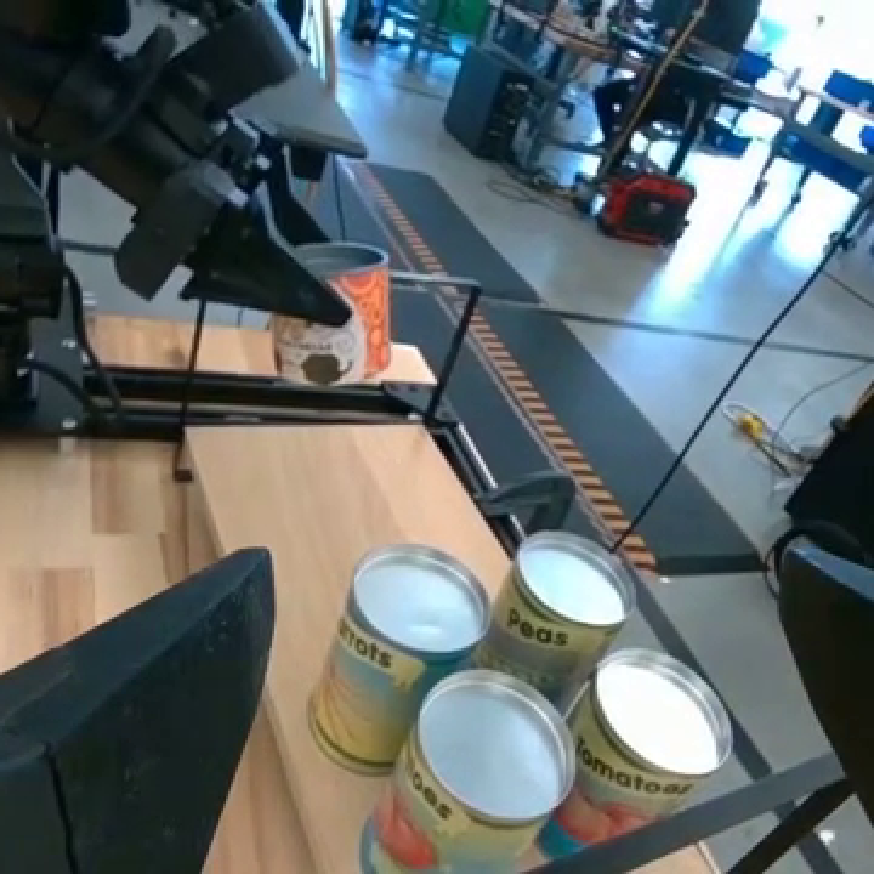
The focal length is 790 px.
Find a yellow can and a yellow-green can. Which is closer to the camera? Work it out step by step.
Yellow can: at (647, 717), depth ≈ 35.9 cm
Yellow-green can: at (564, 596), depth ≈ 40.9 cm
Comparison: 35.9 < 40.9
Closer: yellow can
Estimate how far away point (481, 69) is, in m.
4.61
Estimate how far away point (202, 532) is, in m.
0.55
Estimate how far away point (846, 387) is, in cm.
366.9
